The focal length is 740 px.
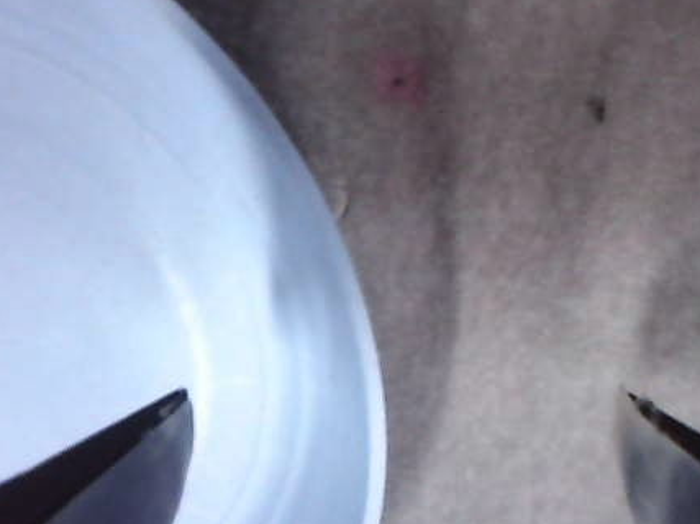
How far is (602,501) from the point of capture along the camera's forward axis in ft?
0.53

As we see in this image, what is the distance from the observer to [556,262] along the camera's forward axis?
14.8 cm

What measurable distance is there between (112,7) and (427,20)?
5.7cm

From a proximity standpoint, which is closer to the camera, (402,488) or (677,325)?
(677,325)

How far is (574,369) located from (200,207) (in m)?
0.09

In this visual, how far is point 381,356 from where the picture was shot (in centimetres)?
16.3

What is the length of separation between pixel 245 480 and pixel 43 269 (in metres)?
0.07

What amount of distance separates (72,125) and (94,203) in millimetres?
17

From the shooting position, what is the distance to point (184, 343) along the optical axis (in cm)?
17.2

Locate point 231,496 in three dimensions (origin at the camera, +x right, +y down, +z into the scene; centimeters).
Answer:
(-2.7, 5.5, 17.4)

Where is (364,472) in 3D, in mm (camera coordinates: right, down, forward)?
(3, 39, 137)

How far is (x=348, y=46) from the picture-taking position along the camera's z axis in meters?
0.14

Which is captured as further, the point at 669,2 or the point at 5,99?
the point at 5,99

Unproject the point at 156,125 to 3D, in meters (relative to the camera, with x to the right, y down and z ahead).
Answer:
(-0.040, -0.028, 0.159)

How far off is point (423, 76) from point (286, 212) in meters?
0.04

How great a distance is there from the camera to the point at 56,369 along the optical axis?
0.596ft

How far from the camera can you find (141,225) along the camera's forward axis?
0.544 ft

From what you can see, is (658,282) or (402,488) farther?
(402,488)

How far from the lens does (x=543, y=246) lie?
0.484 feet

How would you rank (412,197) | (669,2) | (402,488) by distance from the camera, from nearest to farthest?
1. (669,2)
2. (412,197)
3. (402,488)

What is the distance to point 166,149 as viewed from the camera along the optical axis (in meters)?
0.16

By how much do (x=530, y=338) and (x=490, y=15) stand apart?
0.215ft

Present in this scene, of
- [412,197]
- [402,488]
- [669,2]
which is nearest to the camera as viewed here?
[669,2]
